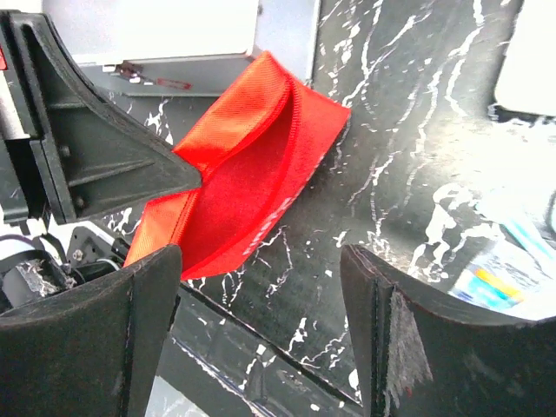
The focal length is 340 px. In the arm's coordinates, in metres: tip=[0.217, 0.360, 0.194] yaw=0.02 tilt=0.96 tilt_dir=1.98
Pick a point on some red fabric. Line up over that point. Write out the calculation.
Red fabric: at (271, 161)
Where the gripper would land: (358, 226)
Gap right in the image ≈ -0.034 m
Gap up in the image ≈ 0.049 m
Image right, in the arm's axes = (cos(yaw), sin(yaw)) = (cos(0.02), sin(0.02)) = (1.000, 0.020)
Image up, in the arm's axes = (-sin(yaw), cos(yaw)) = (-0.020, 1.000)
Move = gap right × image right + gap up × image up = -0.034 × (1.000, 0.020) + 0.049 × (-0.020, 1.000) = (-0.035, 0.048) m
New position = tip + move = (0.217, 0.360) + (-0.035, 0.048) = (0.182, 0.408) m
Length of the move = √((-0.035)² + 0.048²) = 0.059 m
Lined up already (within 0.02 m)? 0.059 ≥ 0.02, so no
